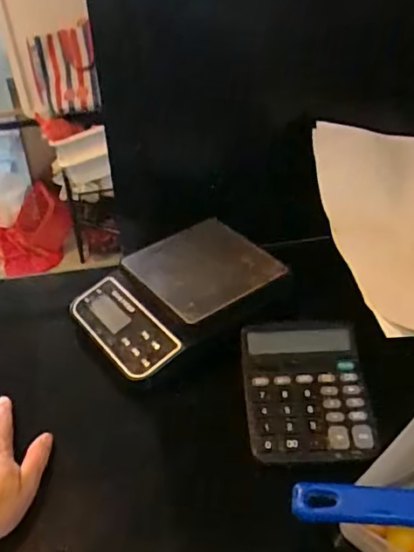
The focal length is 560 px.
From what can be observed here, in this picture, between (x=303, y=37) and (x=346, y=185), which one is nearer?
(x=303, y=37)

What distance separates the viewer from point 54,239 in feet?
6.68

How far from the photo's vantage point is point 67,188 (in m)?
1.83

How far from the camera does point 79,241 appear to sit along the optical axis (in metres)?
2.04

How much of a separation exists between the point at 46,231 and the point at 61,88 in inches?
19.78

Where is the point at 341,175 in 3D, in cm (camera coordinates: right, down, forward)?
(16.1, -12.0, 69.0)

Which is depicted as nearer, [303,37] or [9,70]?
[303,37]

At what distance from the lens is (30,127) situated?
1.85m

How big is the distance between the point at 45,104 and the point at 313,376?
1.64 meters

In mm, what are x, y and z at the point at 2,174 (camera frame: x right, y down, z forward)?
(-742, -368, 2042)

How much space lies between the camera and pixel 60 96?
1763mm

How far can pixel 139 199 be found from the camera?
1772mm

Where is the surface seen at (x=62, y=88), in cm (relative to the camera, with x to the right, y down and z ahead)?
(-45.0, -58.1, 177.4)

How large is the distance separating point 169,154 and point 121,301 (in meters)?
0.93

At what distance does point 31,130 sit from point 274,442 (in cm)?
162.8

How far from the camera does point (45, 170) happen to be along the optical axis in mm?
2002

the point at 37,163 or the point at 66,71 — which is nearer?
the point at 66,71

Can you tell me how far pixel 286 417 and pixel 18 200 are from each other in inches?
69.83

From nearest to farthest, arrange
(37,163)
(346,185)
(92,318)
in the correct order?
(92,318), (346,185), (37,163)

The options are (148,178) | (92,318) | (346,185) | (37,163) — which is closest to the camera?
(92,318)

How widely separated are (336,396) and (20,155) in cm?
180.1

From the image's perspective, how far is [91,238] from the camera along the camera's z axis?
2011 millimetres

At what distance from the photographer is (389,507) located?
0.41 metres
